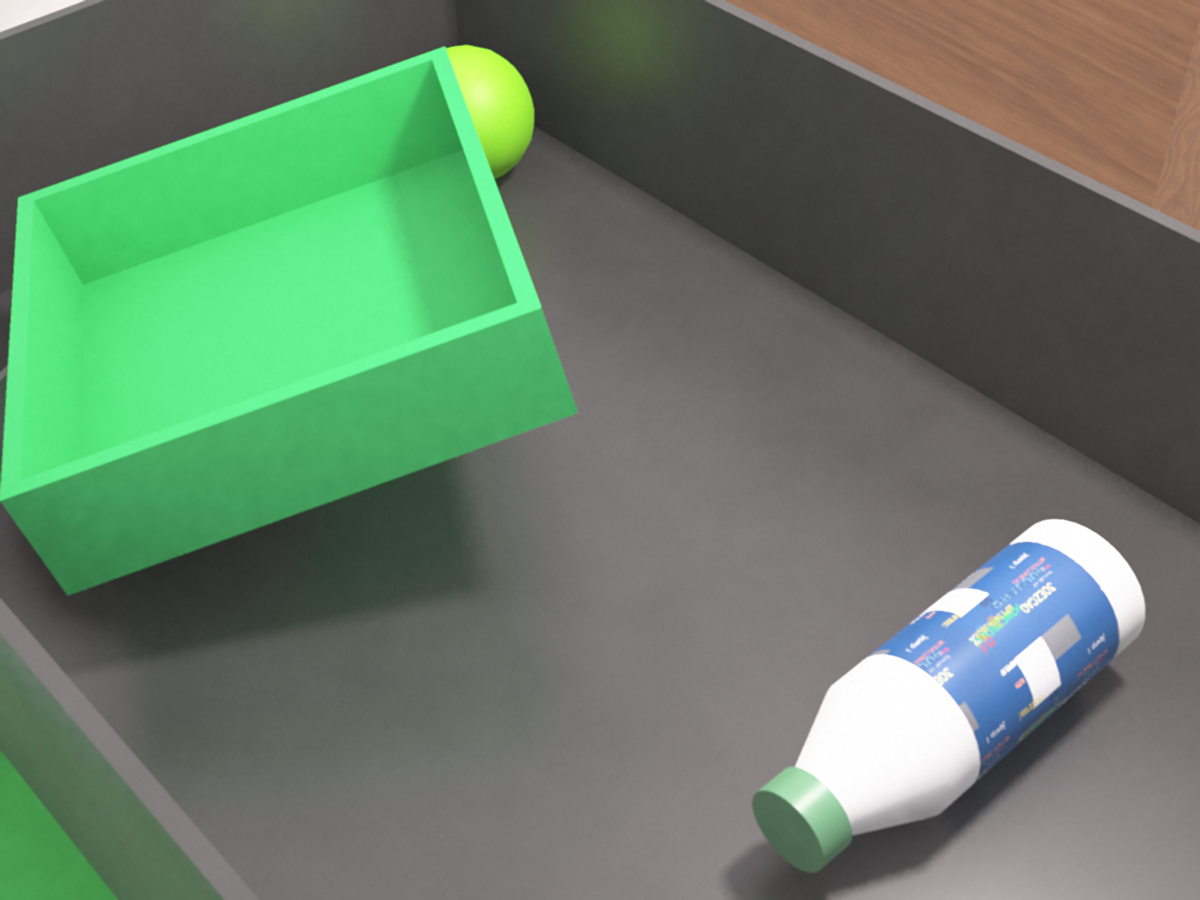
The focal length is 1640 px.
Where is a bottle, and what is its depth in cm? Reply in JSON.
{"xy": [954, 692], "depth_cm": 51.4}
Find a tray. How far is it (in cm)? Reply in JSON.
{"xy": [259, 309], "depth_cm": 65.2}
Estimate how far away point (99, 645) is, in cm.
59.9
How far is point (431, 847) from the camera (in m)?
0.534
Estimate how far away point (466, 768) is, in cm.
55.7
